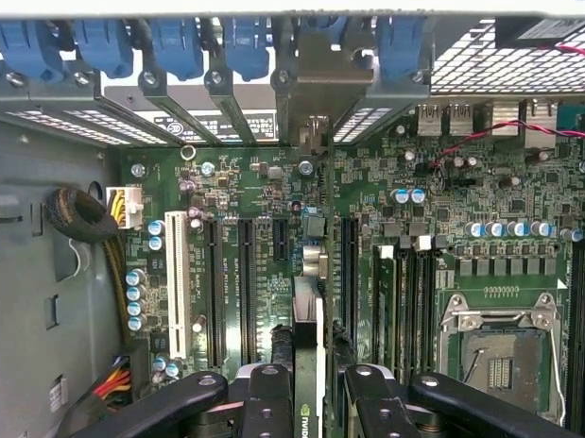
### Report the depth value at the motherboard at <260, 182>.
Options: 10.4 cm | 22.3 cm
22.3 cm

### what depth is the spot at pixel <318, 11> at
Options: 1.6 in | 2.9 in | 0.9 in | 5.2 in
2.9 in

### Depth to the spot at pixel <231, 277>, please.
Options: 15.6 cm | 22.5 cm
22.5 cm

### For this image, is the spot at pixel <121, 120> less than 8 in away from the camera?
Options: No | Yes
Yes

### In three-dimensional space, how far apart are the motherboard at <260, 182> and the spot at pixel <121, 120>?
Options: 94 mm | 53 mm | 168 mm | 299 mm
94 mm

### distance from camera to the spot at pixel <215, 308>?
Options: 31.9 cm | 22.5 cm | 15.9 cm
22.5 cm

